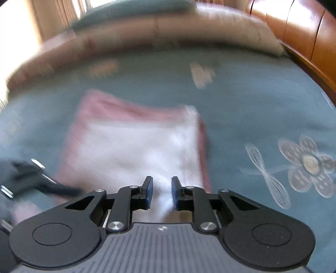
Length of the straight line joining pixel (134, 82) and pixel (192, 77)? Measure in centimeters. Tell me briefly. About 16.5 cm, straight-line.
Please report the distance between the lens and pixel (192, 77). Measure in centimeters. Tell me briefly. 40.2 cm or so.
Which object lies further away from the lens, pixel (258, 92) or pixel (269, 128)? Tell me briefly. Looks like pixel (258, 92).
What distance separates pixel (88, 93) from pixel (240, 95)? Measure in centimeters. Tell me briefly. Roughly 43.6 cm in a straight line.
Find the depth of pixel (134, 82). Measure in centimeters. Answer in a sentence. It's 42.8 cm away.
